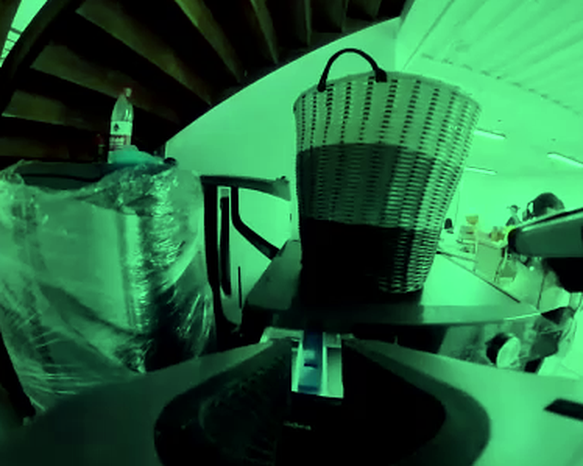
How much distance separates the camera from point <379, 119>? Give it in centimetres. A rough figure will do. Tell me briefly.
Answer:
Around 37 cm.
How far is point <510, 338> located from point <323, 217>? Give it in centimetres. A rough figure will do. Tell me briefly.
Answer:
Around 44 cm.
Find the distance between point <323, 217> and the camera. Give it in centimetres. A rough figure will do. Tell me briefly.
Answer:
Looks like 48 cm.
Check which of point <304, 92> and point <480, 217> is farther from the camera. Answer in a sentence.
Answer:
Point <480, 217> sits farther back.
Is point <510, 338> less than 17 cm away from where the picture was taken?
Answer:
nope
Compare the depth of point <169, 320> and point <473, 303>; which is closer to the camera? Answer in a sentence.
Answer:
That's point <473, 303>.
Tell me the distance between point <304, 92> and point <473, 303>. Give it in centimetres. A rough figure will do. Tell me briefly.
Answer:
About 58 cm apart.
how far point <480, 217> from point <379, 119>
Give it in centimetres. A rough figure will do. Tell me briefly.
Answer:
roughly 578 cm
